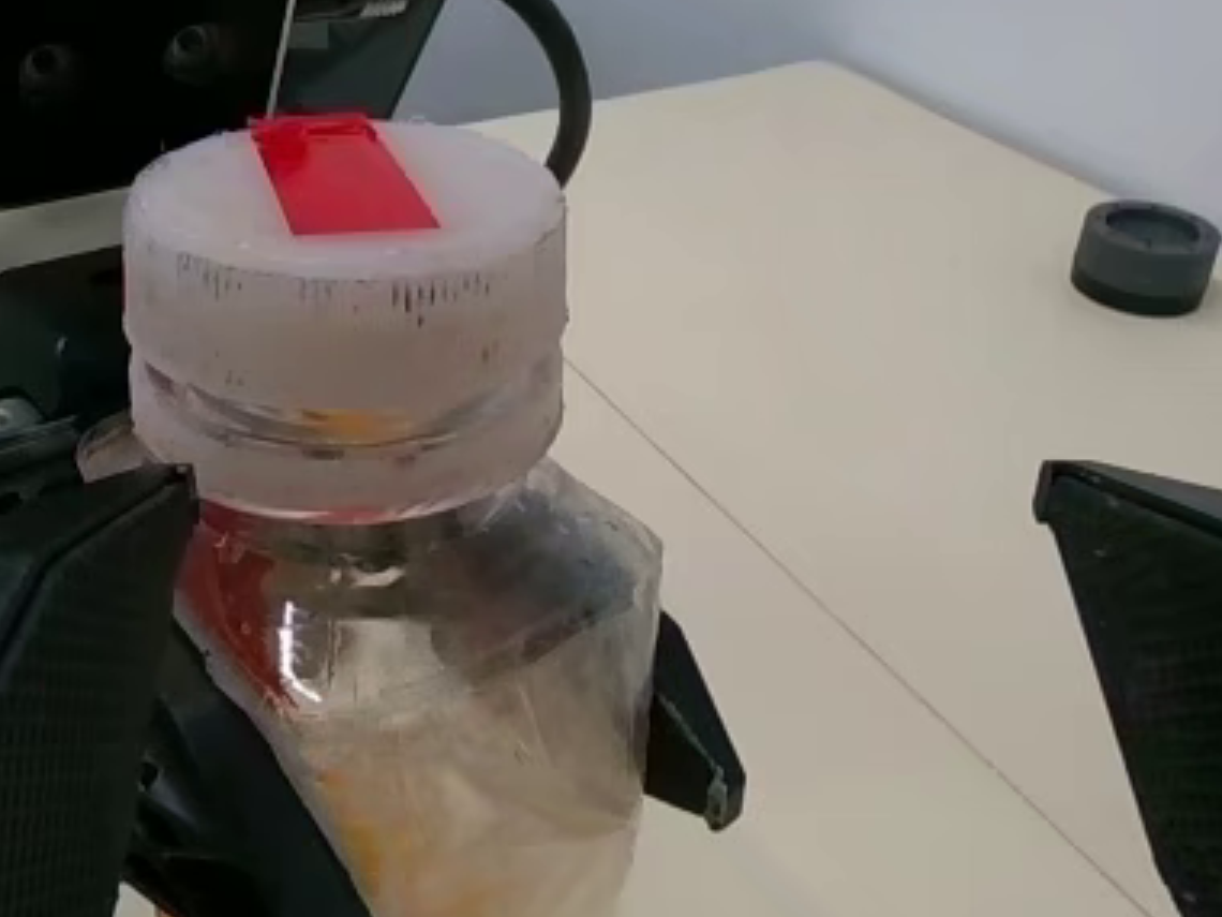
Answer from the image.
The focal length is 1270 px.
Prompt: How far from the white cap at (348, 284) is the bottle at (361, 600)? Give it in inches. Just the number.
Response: 1.3

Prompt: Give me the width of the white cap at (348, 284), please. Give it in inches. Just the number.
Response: 1.6

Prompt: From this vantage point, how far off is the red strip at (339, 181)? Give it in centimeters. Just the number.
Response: 12.3

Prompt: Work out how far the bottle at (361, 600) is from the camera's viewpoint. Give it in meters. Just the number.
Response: 0.125

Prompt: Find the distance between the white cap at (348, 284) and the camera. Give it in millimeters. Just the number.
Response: 108

